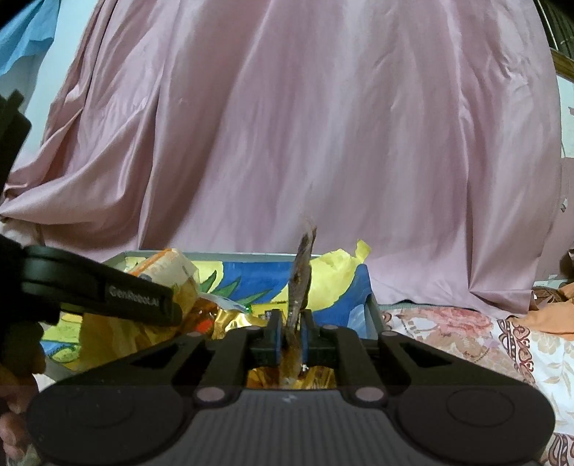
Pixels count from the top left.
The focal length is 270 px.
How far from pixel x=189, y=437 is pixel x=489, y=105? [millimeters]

about 575 millimeters

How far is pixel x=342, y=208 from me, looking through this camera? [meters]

about 0.445 meters

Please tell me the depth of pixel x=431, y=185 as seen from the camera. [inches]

about 16.7 inches

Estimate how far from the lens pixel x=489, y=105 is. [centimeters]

about 35.3 centimeters

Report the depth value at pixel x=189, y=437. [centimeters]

about 3.7 centimeters

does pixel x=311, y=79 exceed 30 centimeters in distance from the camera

yes

